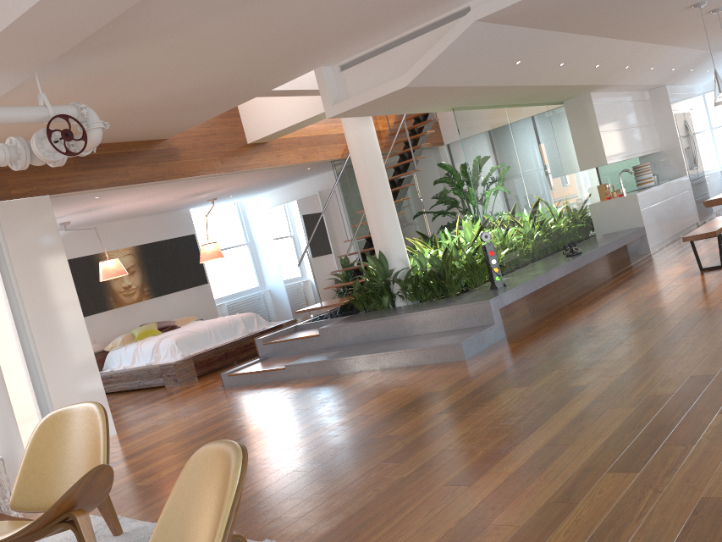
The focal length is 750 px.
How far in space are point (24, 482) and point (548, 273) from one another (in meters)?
5.30

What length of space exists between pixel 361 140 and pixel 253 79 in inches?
70.3

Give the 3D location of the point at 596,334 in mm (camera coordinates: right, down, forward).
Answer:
(1823, 489, 5790)

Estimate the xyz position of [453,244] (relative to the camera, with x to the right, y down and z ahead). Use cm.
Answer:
(105, -30, 856)

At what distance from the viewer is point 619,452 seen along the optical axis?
326 cm

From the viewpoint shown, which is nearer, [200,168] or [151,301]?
[200,168]

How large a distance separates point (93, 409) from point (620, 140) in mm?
8807

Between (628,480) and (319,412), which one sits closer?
(628,480)

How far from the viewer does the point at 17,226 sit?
6579mm

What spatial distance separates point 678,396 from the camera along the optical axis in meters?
3.79

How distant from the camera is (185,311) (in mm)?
12158

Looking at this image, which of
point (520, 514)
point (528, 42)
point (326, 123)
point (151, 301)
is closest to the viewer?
point (520, 514)

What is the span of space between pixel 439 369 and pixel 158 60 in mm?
3125

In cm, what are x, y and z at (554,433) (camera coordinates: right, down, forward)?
(97, 81, 374)

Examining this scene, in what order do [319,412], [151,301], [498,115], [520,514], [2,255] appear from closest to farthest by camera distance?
1. [520,514]
2. [2,255]
3. [319,412]
4. [498,115]
5. [151,301]

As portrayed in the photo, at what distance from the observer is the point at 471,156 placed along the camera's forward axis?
8101 mm

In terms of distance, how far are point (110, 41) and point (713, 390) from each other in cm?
390

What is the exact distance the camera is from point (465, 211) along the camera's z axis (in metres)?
11.0

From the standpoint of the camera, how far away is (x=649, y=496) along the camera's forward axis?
2.75m

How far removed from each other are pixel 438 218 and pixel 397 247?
407 cm

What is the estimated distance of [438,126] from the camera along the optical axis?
12.1m

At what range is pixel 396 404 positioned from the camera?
5.23m

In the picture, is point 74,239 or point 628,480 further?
point 74,239
